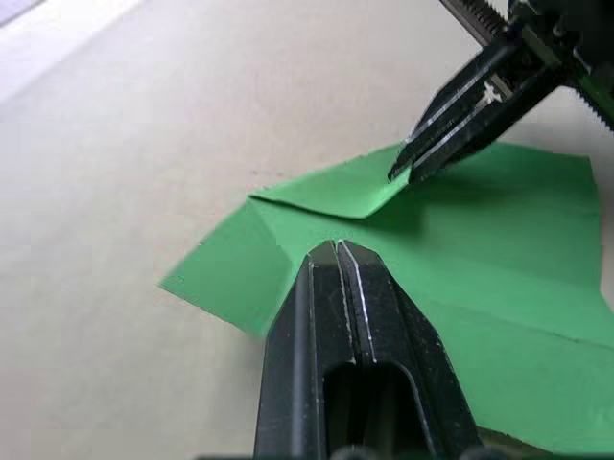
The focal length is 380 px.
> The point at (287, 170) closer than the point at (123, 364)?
No.
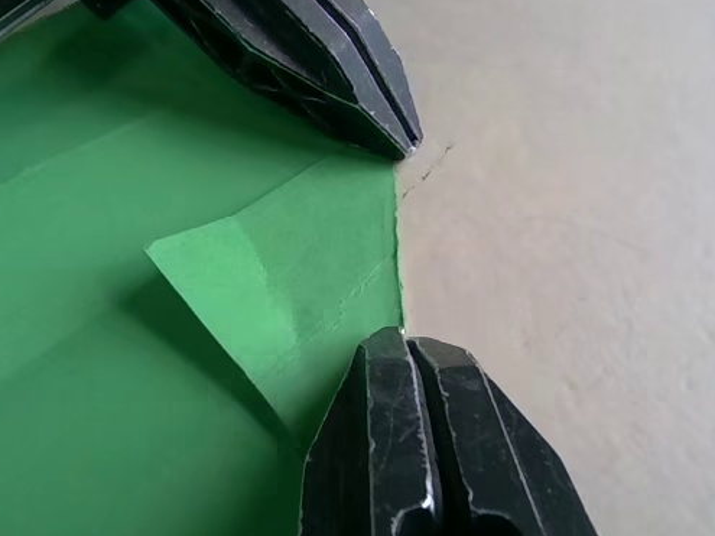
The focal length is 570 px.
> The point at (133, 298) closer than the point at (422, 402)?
No.
